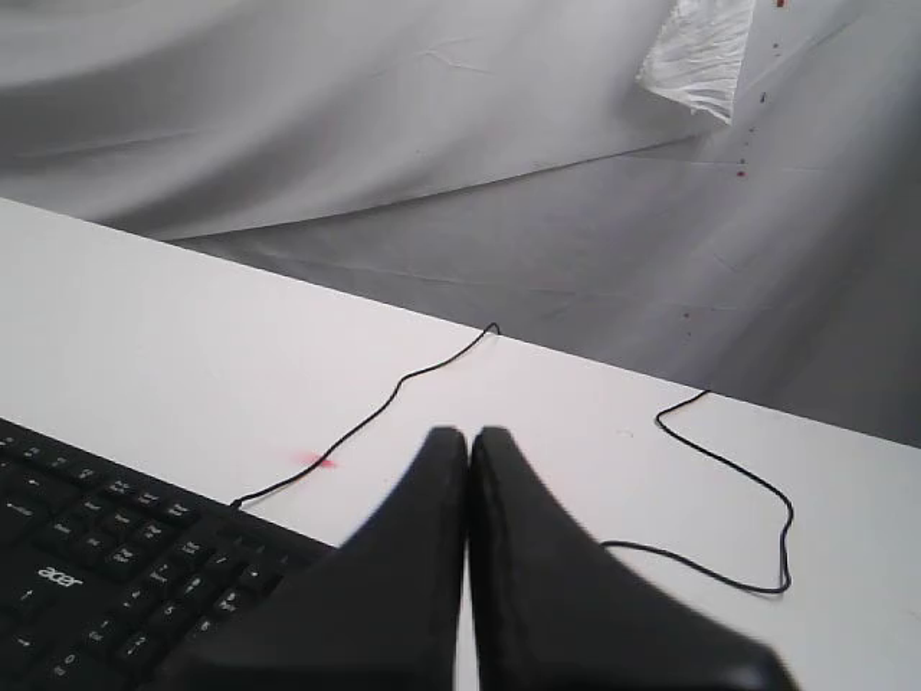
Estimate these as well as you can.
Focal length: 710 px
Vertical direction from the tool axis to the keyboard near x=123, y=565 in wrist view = down
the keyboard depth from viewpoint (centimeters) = 34.4
